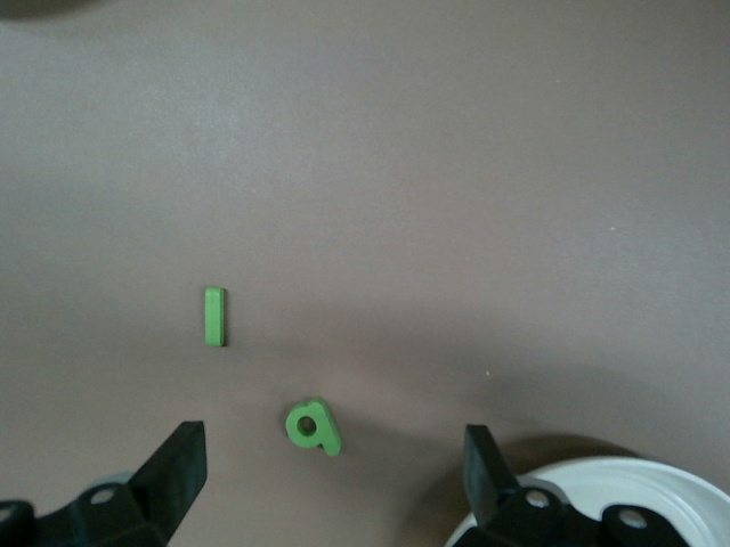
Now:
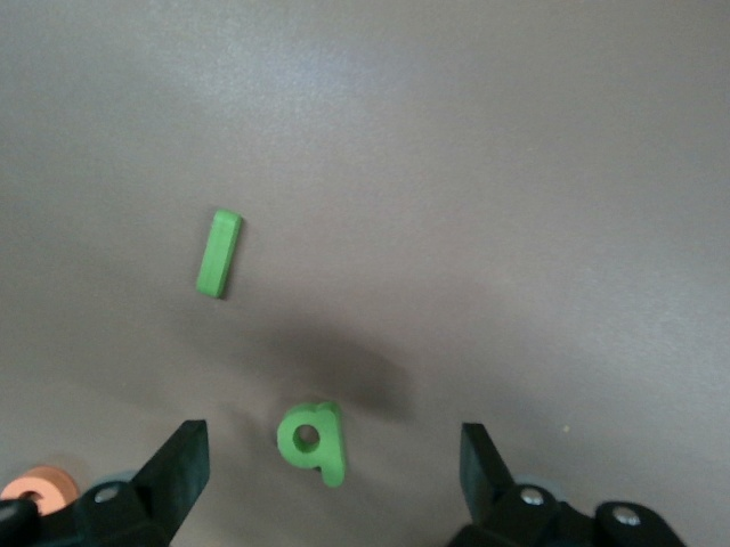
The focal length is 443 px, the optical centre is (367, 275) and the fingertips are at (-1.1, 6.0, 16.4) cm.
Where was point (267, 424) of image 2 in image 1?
[275, 422]
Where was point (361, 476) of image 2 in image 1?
[353, 444]
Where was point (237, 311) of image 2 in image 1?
[238, 352]
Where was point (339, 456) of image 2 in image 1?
[333, 434]
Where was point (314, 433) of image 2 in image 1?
[311, 421]
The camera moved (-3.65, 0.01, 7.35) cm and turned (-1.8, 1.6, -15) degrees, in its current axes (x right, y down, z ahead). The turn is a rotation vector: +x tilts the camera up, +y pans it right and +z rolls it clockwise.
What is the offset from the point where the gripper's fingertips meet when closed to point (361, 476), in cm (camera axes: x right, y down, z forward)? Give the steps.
In image 1: (353, 444)
Lens distortion: small
Without the rotation = (353, 444) rotated by (1.8, -1.6, 15) degrees = (300, 418)
Disparity in x = 300 − 361 = -61 px
Pixels from centre = 300 − 367 = -67 px
Depth = (focal length × move right − pixels from centre × move ahead) / disparity = (443 × (-3.65) − (-67) × 7.35) / (-61) = (-1616.95 − (-492.45)) / (-61) = -1124.5 / (-61) = 18.4 cm
Right of the camera = (x − centre x) × depth / focal length = (361 − 367) × 18.4 / 443 = -0.2 cm
Down from the camera = (y − centre y) × depth / focal length = (476 − 275) × 18.4 / 443 = 8.3 cm
Offset = (right, down, depth) − fingertips = (-0.2, 8.3, 18.4) − (-1.1, 6.0, 16.4) = (0.9, 2.3, 2.0) cm
Would the fingertips close on that exact spot? no
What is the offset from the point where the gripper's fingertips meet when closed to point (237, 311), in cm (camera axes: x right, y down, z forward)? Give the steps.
In image 1: (238, 352)
Lens distortion: small
Without the rotation = (238, 352) rotated by (1.8, -1.6, 15) degrees = (211, 301)
Disparity in x = 211 − 237 = -26 px
Pixels from centre = 211 − 367 = -156 px
Depth = (focal length × move right − pixels from centre × move ahead) / disparity = (443 × (-3.65) − (-156) × 7.35) / (-26) = (-1616.95 − (-1146.6)) / (-26) = -470.35 / (-26) = 18.1 cm
Right of the camera = (x − centre x) × depth / focal length = (237 − 367) × 18.1 / 443 = -5.3 cm
Down from the camera = (y − centre y) × depth / focal length = (311 − 275) × 18.1 / 443 = 1.5 cm
Offset = (right, down, depth) − fingertips = (-5.3, 1.5, 18.1) − (-1.1, 6.0, 16.4) = (-4.2, -4.5, 1.7) cm
Would the fingertips close on that exact spot? no
